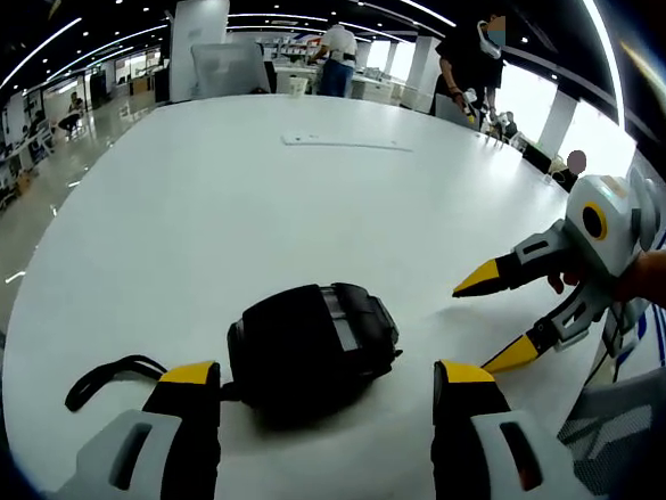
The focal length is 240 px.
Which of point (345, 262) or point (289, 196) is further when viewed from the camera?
point (289, 196)

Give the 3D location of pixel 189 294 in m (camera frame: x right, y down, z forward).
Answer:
(-0.123, 0.038, 0.178)

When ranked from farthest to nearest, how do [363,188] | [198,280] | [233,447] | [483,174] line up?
[483,174] → [363,188] → [198,280] → [233,447]

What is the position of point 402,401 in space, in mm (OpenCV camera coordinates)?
(51, 111, 146)

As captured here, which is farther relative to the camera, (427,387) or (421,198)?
(421,198)

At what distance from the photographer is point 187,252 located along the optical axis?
208mm

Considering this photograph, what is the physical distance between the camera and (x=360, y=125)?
59.3 cm

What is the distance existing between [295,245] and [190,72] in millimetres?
5057

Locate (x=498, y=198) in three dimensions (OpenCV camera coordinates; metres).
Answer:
(0.377, -0.118, 0.448)

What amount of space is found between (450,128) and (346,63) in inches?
79.83

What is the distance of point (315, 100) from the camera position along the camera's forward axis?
0.787 meters

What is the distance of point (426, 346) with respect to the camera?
0.181 metres

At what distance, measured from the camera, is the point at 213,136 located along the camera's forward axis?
0.424 metres

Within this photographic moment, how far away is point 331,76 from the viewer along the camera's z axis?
231.0 centimetres

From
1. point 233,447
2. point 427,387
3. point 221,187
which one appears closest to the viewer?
point 233,447

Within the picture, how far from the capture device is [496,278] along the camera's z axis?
0.174 m

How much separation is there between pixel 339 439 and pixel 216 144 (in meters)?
0.484

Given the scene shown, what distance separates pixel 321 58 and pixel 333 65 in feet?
0.619

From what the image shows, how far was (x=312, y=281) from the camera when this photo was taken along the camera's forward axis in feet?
0.691

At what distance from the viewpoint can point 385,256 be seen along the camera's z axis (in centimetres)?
24.8

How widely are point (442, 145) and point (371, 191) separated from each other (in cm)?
48.5

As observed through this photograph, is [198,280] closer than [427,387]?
No

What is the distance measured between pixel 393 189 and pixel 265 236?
21.5cm
